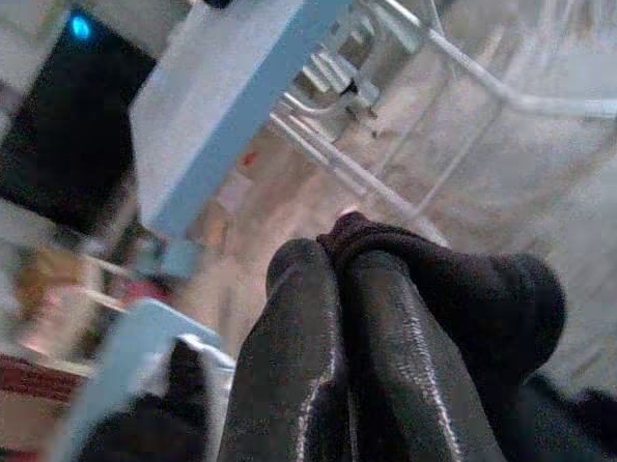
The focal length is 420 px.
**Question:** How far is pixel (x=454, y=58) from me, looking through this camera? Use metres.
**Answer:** 0.881 metres

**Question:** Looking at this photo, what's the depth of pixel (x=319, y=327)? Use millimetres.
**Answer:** 62 millimetres

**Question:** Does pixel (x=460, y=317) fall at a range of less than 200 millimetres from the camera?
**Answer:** yes

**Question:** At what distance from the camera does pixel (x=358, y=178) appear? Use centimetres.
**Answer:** 91.5 centimetres

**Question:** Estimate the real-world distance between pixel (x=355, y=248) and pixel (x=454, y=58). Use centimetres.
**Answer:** 92.0 centimetres

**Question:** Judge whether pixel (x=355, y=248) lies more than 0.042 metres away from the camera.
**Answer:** yes

